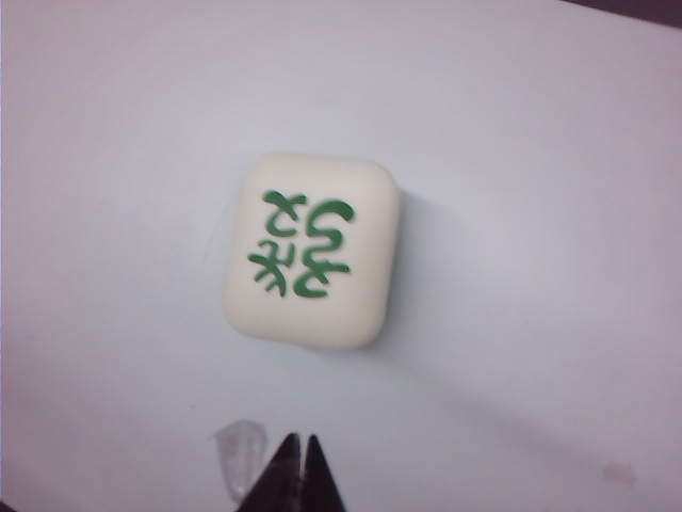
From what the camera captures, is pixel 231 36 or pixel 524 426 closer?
pixel 524 426

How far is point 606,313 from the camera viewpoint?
27.5 cm

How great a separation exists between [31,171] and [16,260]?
65mm

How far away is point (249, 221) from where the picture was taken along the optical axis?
0.838ft

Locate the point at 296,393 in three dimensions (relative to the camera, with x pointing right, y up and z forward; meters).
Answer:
(-0.031, -0.085, 0.299)

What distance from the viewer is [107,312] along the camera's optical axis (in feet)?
1.07

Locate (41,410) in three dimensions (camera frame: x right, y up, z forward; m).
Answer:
(-0.206, -0.105, 0.327)

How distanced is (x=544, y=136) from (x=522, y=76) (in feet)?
0.13

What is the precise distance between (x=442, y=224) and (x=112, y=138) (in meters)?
0.24

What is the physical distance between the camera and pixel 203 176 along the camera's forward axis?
0.33m

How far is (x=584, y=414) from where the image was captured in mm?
271

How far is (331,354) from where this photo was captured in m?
0.30

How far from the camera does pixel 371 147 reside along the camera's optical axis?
311 millimetres

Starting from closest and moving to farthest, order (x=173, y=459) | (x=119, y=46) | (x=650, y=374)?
(x=650, y=374) < (x=173, y=459) < (x=119, y=46)

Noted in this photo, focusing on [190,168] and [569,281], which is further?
[190,168]

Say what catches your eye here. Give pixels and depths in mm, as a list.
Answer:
- block [311, 251]: 245 mm

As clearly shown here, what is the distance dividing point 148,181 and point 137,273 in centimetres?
6.3

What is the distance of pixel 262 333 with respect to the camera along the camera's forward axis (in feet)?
0.84
